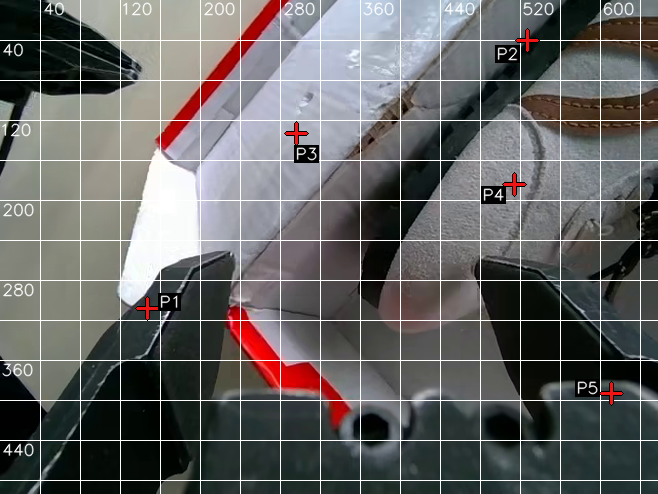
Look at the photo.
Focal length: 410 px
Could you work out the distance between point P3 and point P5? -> 10.7 centimetres.
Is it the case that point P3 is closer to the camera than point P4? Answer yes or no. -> No.
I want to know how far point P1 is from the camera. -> 6.6 centimetres.
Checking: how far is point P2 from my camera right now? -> 11.7 centimetres.
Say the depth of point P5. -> 5.2 centimetres.
